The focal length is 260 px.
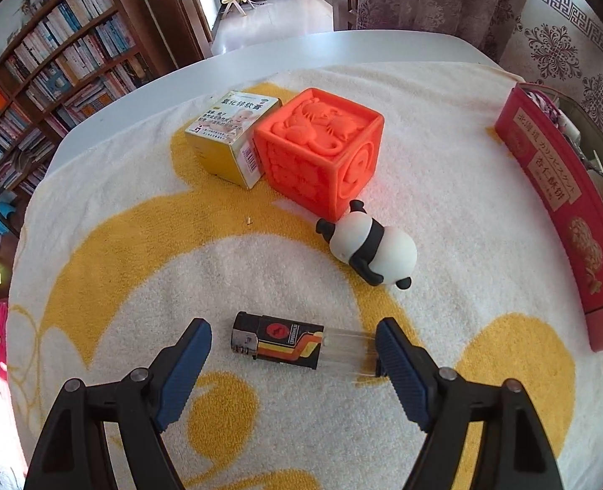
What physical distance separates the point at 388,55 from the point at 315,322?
32.6cm

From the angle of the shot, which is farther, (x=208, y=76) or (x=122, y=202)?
(x=208, y=76)

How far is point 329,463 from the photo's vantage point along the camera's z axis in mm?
98

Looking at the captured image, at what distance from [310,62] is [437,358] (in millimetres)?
315

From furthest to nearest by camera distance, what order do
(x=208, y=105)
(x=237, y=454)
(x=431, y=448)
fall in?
1. (x=208, y=105)
2. (x=237, y=454)
3. (x=431, y=448)

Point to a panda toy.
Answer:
[371,250]

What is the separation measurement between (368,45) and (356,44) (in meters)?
0.017

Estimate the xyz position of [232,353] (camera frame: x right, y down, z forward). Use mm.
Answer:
(-37, 59, 128)

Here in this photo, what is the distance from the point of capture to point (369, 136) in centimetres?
12.4

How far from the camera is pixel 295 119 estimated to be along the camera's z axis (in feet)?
0.423

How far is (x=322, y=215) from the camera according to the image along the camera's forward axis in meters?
0.154

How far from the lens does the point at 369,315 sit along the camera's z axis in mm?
131

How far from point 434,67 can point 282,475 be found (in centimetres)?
40.7

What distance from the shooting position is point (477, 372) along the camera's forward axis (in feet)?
0.355

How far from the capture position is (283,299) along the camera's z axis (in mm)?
139

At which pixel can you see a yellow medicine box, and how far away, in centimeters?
(233, 137), 13.5 centimeters

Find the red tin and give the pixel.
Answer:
[566, 219]

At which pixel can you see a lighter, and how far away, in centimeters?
(298, 346), 11.9 centimeters

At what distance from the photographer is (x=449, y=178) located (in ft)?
0.531

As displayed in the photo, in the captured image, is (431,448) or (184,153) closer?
(431,448)

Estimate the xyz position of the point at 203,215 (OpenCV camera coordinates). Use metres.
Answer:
(-0.067, -0.021, 0.167)

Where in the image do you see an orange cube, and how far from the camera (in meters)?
(323,152), 0.117 meters

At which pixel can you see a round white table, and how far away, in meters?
(340, 49), 0.264 meters
